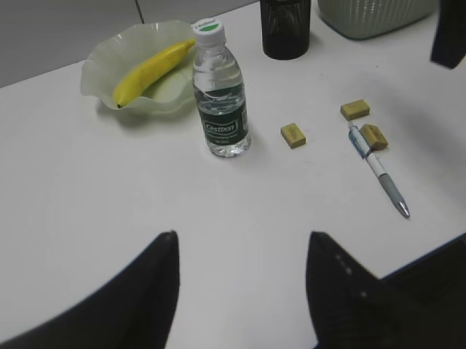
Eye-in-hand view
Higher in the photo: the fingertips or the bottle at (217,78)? The bottle at (217,78) is higher in the photo.
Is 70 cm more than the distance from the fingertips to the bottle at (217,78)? yes
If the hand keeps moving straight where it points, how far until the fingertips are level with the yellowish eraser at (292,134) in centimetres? 34.7 cm in the pointing direction.
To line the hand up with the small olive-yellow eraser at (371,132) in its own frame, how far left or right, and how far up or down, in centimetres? It's 16.6 cm right and 5.0 cm down.
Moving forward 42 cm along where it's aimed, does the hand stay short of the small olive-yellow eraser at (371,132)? no
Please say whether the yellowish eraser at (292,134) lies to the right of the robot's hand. yes
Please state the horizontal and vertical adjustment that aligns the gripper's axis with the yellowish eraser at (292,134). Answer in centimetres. You'd move 7.2 cm right and 5.7 cm down.
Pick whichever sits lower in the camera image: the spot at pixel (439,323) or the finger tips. The spot at pixel (439,323) is lower in the camera image.
